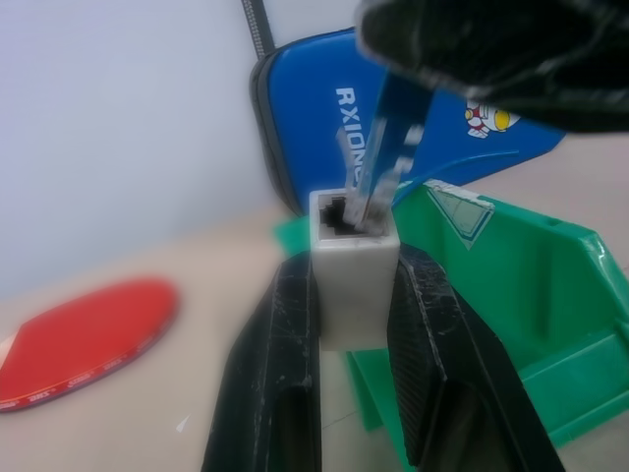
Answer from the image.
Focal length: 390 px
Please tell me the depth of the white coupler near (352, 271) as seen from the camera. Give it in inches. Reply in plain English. Approximately 3.1 in.
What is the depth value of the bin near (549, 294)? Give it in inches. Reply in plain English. It's 7.5 in away.
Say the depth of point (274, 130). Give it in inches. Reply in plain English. The depth is 15.1 in.
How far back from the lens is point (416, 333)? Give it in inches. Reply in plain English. About 2.5 in from the camera.
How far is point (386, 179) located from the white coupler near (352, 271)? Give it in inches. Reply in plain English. Approximately 0.8 in.
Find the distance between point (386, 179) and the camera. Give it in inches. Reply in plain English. 2.7 in.
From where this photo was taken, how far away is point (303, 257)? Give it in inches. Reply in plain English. Approximately 3.3 in.
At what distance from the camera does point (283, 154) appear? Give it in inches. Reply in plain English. The depth is 15.2 in.
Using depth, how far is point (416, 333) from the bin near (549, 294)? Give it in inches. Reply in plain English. Roughly 6.4 in.
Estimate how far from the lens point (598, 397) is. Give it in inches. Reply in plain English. Approximately 5.5 in.
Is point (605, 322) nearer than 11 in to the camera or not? Yep
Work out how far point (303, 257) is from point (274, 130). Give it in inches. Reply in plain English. The distance is about 12.6 in.
